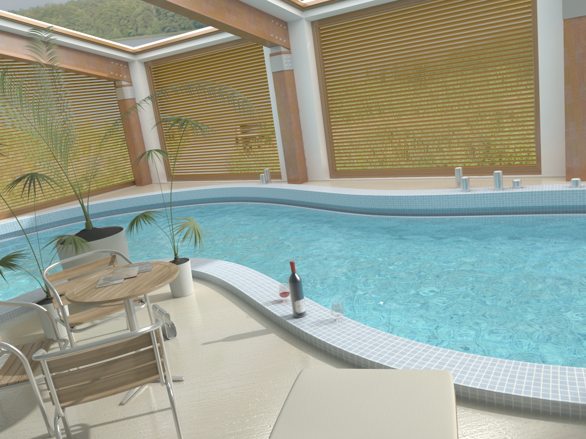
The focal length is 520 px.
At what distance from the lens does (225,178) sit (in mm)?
12173

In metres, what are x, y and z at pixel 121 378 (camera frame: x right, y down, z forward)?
(-0.85, 0.79, 2.57)

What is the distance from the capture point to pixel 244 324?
414 cm

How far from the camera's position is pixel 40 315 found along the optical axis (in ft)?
14.1

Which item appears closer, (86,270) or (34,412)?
(34,412)

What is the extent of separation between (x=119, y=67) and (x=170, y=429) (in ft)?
37.5

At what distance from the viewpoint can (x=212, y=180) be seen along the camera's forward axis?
12450 millimetres

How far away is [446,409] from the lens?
80.0 inches

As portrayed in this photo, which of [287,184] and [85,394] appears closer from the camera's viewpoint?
[85,394]

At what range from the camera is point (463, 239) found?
6.28 m

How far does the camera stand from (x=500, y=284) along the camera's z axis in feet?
15.9

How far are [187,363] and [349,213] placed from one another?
5.18 m

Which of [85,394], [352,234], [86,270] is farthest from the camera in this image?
[352,234]

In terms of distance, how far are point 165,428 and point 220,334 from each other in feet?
3.75

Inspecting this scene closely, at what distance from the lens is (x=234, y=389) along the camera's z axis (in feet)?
10.5

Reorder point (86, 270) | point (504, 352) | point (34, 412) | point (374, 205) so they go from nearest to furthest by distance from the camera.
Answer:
1. point (34, 412)
2. point (504, 352)
3. point (86, 270)
4. point (374, 205)

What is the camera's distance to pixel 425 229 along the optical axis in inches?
273

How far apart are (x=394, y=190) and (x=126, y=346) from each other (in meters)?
6.10

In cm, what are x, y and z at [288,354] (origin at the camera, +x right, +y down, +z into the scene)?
(-3, 93, 356)

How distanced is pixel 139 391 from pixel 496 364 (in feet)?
7.24

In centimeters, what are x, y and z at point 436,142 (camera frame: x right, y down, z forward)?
(461, -248, 1667)

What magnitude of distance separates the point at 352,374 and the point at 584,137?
629 centimetres

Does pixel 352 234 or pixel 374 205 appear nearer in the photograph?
pixel 352 234
